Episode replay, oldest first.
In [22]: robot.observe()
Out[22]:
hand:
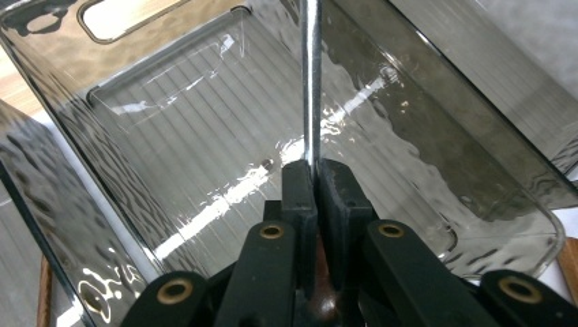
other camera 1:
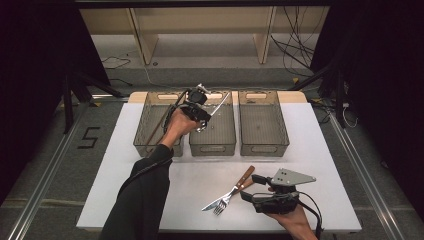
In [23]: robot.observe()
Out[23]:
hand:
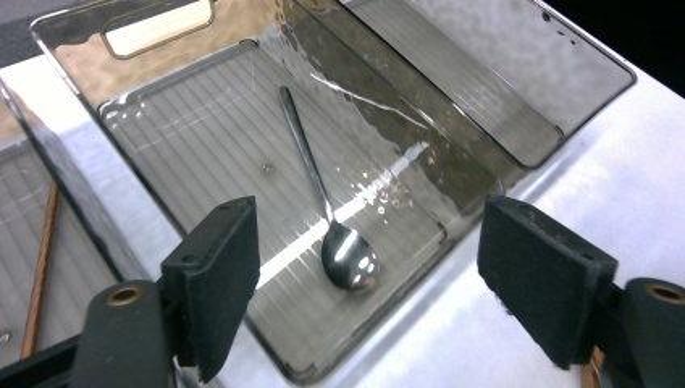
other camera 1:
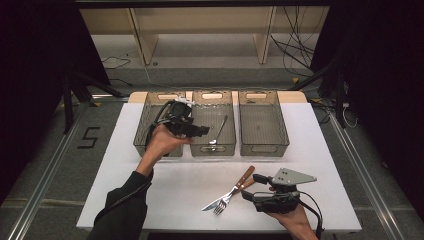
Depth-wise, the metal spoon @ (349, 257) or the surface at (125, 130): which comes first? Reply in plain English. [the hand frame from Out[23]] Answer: Measured from the camera, the closer of the metal spoon @ (349, 257) and the surface at (125, 130) is the metal spoon @ (349, 257).
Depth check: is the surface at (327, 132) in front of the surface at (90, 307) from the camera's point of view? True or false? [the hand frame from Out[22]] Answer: false
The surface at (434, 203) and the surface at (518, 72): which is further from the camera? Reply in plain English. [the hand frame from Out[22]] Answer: Of the pair the surface at (434, 203) and the surface at (518, 72), the one farther out is the surface at (518, 72).
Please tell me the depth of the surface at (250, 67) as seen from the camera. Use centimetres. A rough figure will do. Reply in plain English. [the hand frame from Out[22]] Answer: The distance from the camera to the surface at (250, 67) is 24 cm.
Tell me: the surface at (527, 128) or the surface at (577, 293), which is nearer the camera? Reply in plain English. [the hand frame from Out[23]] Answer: Comparing how far the surface at (527, 128) and the surface at (577, 293) are from the camera, the nearer is the surface at (577, 293).
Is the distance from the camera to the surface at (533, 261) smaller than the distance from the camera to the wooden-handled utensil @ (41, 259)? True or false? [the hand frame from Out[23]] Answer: true
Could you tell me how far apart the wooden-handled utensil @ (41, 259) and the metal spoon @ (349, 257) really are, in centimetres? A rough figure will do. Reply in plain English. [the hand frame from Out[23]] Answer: The vector from the wooden-handled utensil @ (41, 259) to the metal spoon @ (349, 257) has a length of 19 cm.
